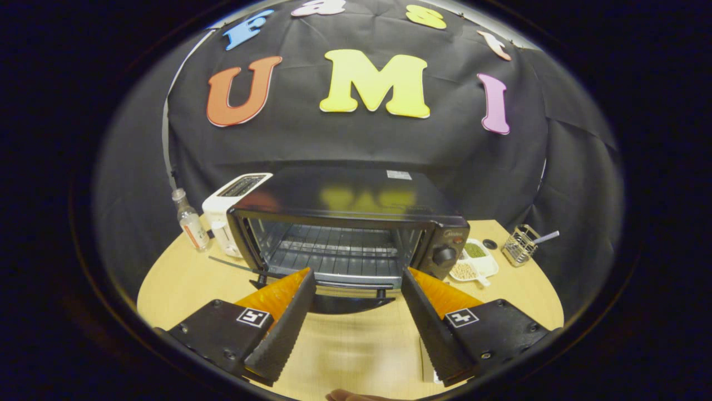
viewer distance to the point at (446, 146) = 51.9 cm
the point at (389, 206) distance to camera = 22.6 cm
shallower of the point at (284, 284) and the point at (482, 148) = the point at (284, 284)
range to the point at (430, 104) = 45.6 cm
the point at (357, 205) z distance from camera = 22.7 cm
